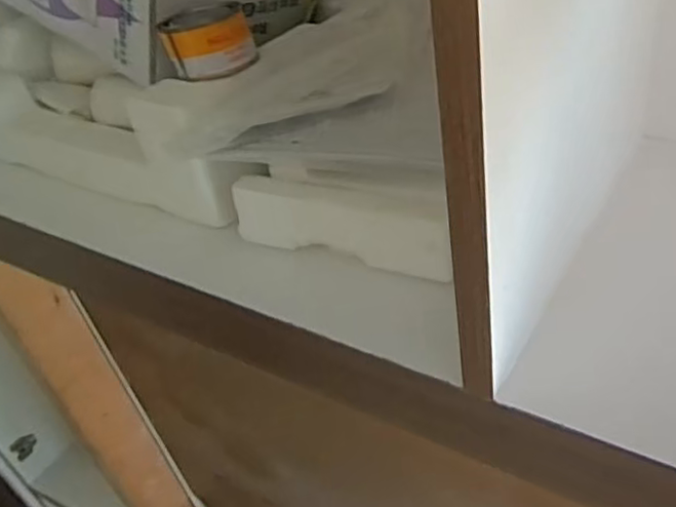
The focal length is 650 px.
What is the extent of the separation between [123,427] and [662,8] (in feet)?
3.090

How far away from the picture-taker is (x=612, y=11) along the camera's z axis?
1.466 feet

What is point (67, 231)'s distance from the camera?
2.543 ft

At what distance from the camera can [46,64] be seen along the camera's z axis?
74.6 centimetres

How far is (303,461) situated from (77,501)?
913 millimetres

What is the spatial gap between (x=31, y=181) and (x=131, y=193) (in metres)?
0.189

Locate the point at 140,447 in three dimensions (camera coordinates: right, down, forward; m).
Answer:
(-0.299, 0.308, 1.110)

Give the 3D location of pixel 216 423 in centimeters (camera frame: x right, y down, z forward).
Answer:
(-15.9, 23.9, 96.5)

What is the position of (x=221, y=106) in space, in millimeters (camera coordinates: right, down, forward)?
(-88, -119, 548)

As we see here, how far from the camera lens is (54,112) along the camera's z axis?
2.374 ft

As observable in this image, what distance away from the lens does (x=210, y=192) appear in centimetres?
59.0

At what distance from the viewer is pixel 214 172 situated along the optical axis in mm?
571

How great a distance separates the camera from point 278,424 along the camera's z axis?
887 millimetres

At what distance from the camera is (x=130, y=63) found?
24.84 inches

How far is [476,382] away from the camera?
40.6 cm

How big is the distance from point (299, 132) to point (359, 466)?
45.3cm
